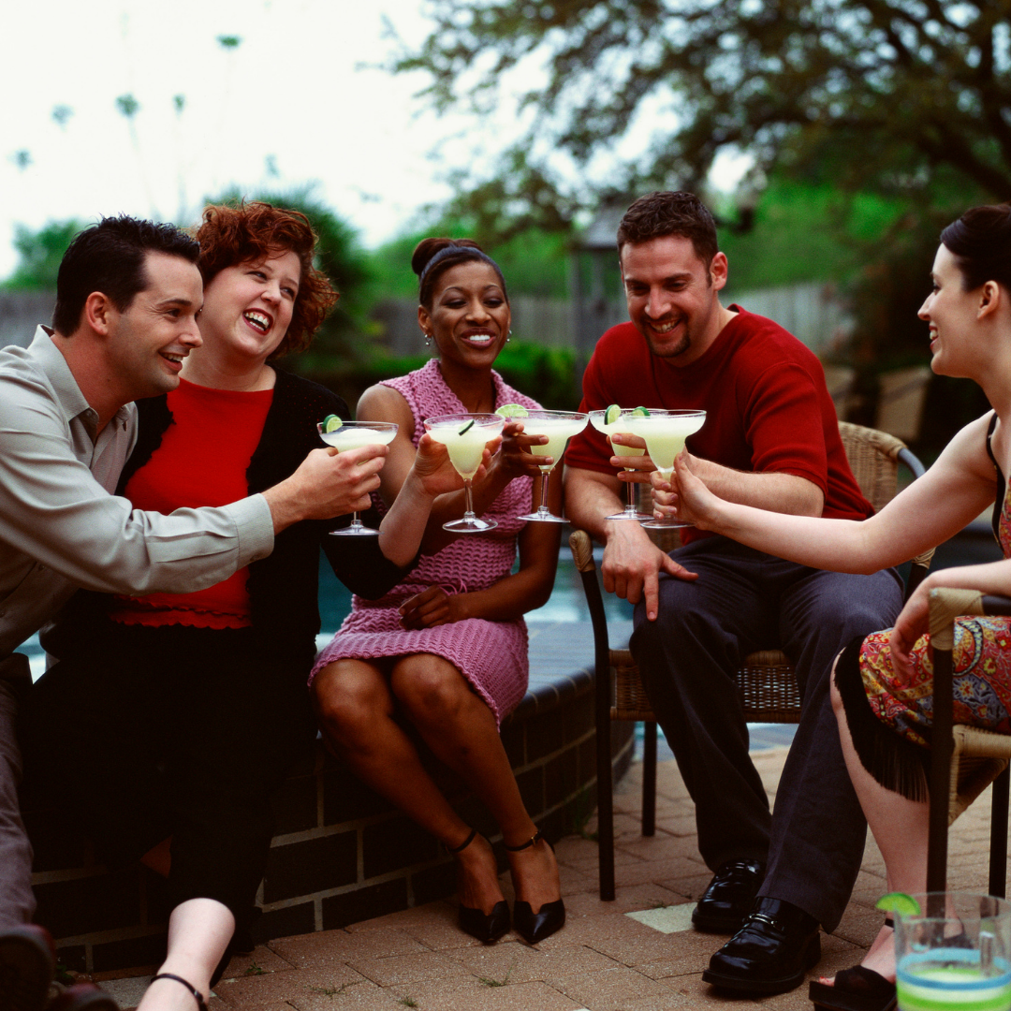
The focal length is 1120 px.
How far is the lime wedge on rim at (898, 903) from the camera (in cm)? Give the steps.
Edges: (878, 899), (921, 913)
True span ≈ 6.4 cm
Apparent span = √((921 − 878)² + (913 − 899)²) = 45 px
Distance from the camera = focal length × true span ÷ apparent span = 1120 × 6.4 ÷ 45 = 159.3 cm
